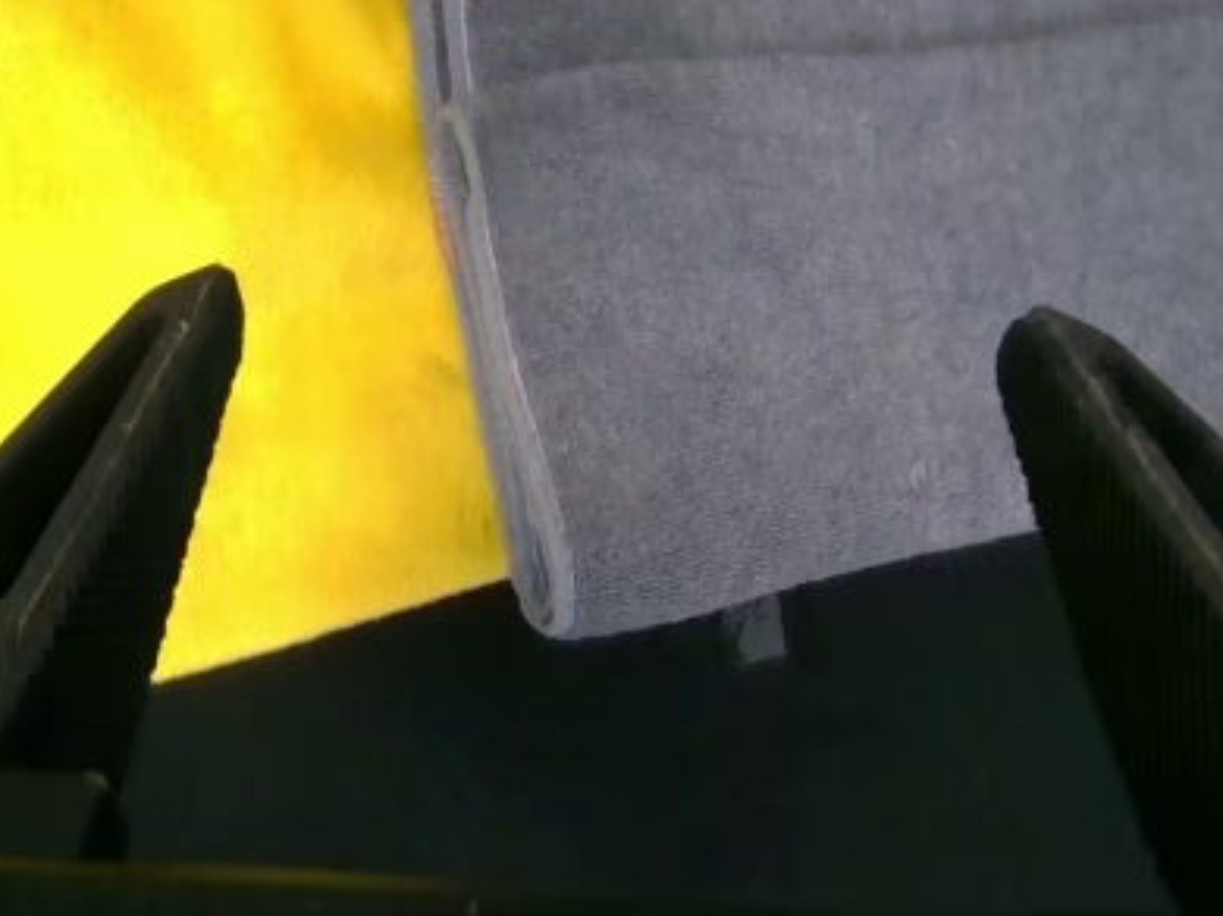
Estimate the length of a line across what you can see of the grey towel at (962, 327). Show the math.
Real size ≈ 14.5 cm
Endpoints: (910, 51), (1002, 535)
Size in the image = √((1002 − 910)² + (535 − 51)²) = 493 px
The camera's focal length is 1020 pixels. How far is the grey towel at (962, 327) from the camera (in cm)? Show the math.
Distance = focal length × real size / size in the image = 1020 × 14.5 / 493 = 30.0 cm
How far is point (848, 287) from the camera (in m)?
0.287
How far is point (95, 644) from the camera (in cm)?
8.8
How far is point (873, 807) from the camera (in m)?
0.305
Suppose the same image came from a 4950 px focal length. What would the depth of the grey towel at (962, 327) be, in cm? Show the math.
Distance = focal length × real size / size in the image = 4950 × 14.5 / 493 = 145.6 cm
